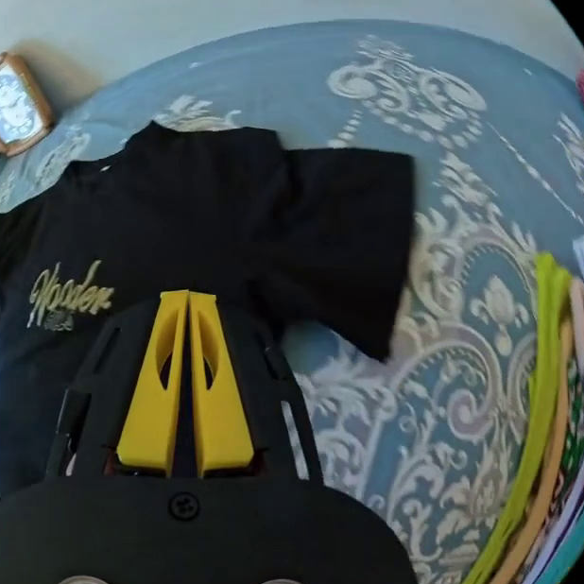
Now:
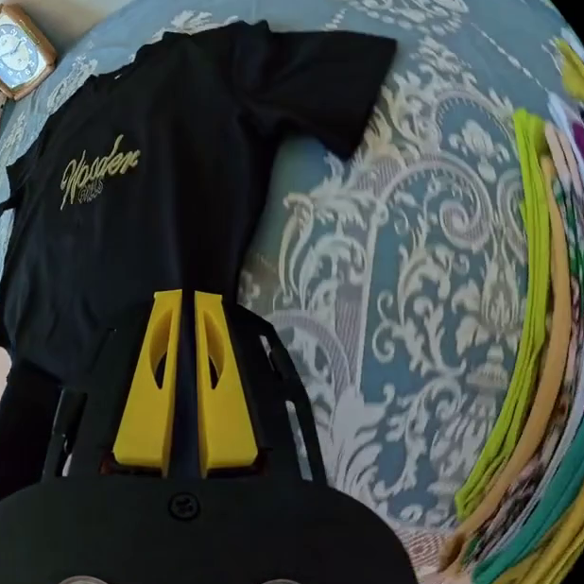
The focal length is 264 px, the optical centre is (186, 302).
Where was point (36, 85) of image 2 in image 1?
[30, 145]
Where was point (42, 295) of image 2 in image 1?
[7, 403]
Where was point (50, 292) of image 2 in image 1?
[15, 404]
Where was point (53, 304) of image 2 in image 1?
[18, 419]
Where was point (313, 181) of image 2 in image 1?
[317, 362]
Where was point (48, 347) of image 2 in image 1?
[11, 464]
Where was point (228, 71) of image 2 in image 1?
[229, 189]
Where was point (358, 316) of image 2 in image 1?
hidden
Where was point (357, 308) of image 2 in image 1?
hidden
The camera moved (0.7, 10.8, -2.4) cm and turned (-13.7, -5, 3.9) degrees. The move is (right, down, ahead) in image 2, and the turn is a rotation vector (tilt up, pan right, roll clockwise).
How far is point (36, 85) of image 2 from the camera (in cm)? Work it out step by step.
Same point in image 1: (30, 145)
Lens distortion: too large to triangulate
Estimated depth ≈ 76.6 cm
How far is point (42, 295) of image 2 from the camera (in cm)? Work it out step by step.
Same point in image 1: (7, 403)
Lens distortion: too large to triangulate
Estimated depth ≈ 44.9 cm
